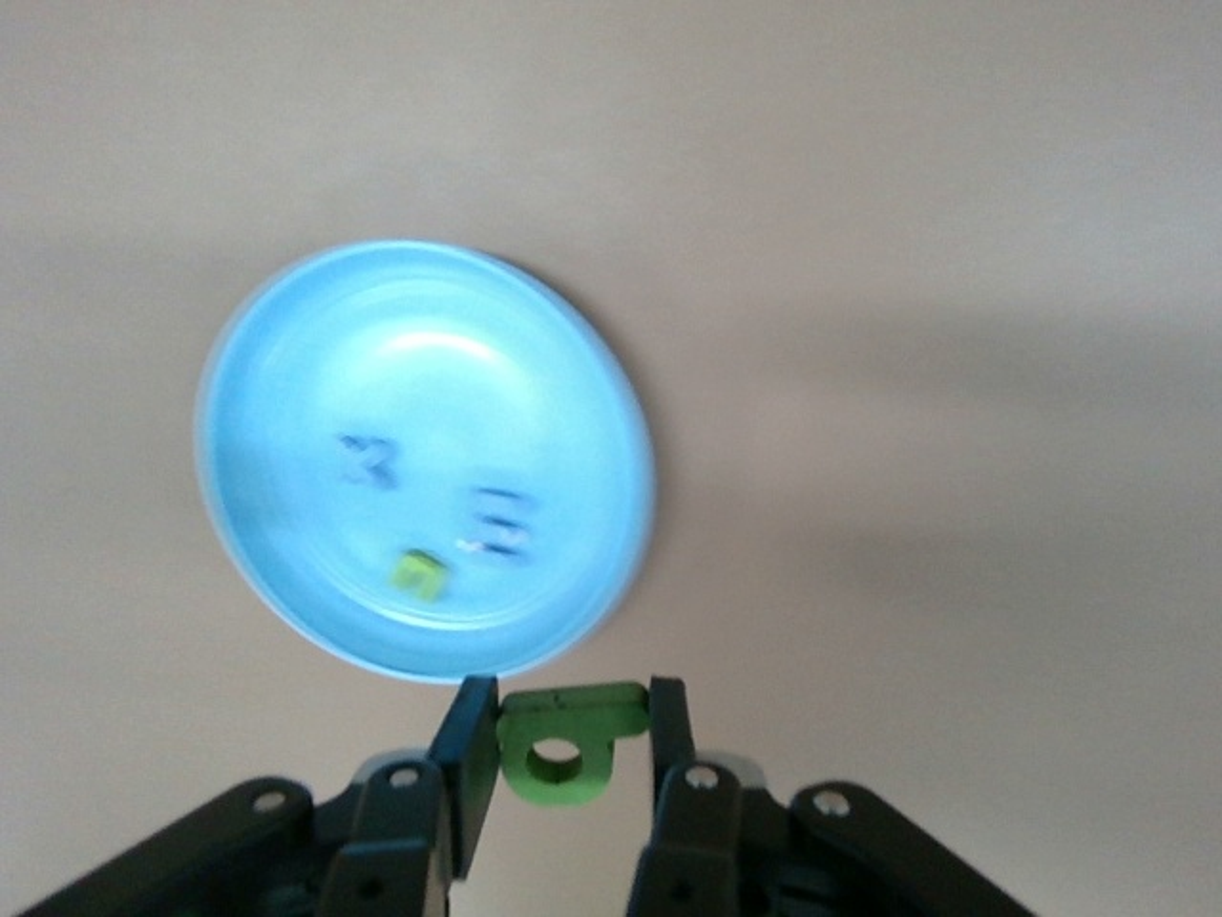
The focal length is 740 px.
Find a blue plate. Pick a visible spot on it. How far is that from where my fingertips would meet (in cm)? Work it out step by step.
Where the fingertips would meet: pixel (570, 746), depth ≈ 16.4 cm
Blue plate: pixel (422, 438), depth ≈ 33.8 cm
Forward = object depth − fingertip depth = 33.8 − 16.4 = 17.4 cm
Right of the fingertips ≈ -7.8 cm
Down from the fingertips ≈ -7.5 cm
Distance = √(forward² + right² + down²) = √(17.4² + (-7.8)² + (-7.5)²) = 20.5 cm
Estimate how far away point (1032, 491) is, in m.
0.32
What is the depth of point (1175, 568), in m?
0.32
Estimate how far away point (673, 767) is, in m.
0.12
